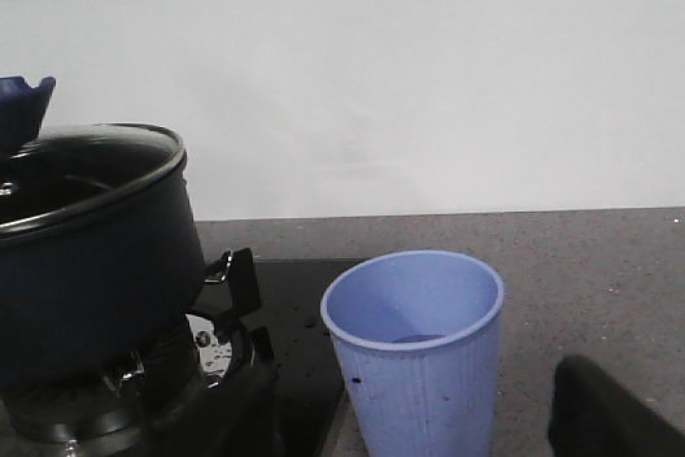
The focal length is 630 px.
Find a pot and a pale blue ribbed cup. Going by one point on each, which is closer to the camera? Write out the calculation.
Pot: at (101, 261), depth ≈ 29.8 cm
Pale blue ribbed cup: at (410, 317), depth ≈ 33.2 cm
Comparison: 29.8 < 33.2
Closer to the camera: pot
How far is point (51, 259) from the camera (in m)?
0.28
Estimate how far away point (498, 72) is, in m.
0.58
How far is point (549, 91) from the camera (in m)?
0.58
